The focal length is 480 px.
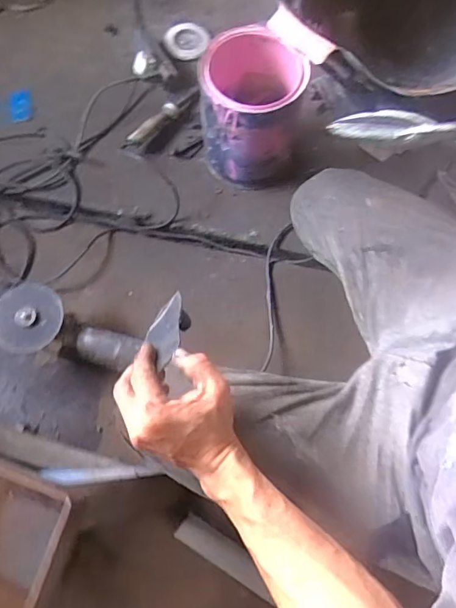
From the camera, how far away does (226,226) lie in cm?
83.4

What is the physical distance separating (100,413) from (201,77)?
0.528 meters

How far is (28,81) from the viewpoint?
3.165ft

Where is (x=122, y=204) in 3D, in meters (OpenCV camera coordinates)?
(-0.186, -0.176, 0.842)

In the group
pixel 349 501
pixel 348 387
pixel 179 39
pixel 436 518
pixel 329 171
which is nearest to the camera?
pixel 436 518

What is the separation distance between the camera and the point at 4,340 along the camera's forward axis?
2.249ft

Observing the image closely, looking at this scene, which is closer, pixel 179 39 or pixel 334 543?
pixel 334 543

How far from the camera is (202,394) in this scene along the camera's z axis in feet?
1.308

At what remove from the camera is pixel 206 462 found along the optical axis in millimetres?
402

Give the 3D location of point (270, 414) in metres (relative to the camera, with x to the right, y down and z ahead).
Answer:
(0.045, 0.117, 0.504)

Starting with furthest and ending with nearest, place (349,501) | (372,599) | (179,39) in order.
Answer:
(179,39) → (349,501) → (372,599)

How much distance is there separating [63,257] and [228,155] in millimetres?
326

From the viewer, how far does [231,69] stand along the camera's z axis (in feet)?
2.472

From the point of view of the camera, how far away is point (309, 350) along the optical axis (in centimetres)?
75.5

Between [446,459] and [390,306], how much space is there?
0.337m

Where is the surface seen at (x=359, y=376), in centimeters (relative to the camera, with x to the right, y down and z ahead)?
(14.7, 8.2, 53.4)

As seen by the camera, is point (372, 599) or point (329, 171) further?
point (329, 171)

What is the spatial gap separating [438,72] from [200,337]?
705 millimetres

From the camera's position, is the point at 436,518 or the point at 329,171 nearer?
the point at 436,518

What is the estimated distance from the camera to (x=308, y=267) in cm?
80.5

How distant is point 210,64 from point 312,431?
56.2 centimetres

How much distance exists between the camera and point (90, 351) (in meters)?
0.715

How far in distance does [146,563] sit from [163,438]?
1.281 feet
